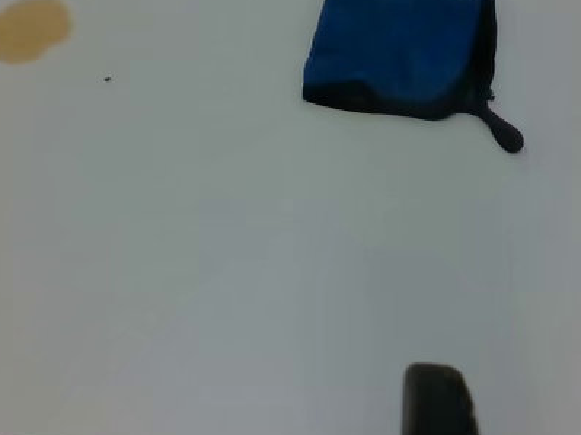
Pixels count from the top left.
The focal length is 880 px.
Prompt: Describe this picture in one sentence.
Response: A blue item with black edging and a black tab lies on a pale, mostly bare surface, with a tan patch and a tiny dark speck at the upper left and a blurry black shape at the bottom.

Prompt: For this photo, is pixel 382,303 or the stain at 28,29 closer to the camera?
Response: Pixel 382,303

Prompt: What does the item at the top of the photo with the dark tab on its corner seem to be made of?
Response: It seems to be made of fabric.

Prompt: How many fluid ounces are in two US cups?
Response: 16 fluid ounces

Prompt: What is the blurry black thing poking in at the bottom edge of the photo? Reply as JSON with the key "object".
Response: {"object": "gripper finger"}

